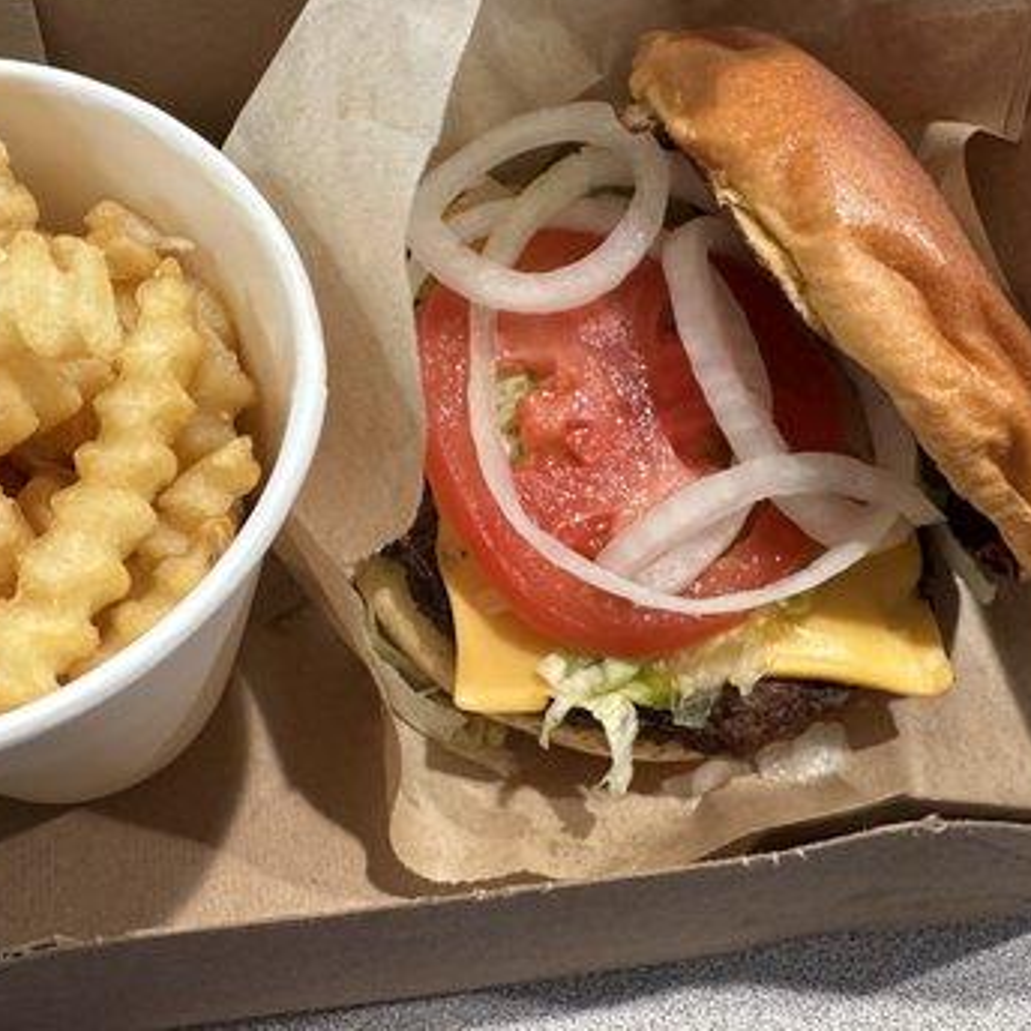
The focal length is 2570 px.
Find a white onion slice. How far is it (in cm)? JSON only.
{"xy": [630, 588], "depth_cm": 43.1}
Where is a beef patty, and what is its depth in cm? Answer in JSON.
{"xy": [729, 711], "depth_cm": 44.7}
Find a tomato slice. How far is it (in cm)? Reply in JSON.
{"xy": [612, 442], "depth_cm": 44.2}
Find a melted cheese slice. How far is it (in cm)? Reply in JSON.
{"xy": [786, 633], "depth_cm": 44.6}
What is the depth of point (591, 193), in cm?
45.8
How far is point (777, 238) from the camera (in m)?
0.416
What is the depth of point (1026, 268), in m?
0.465
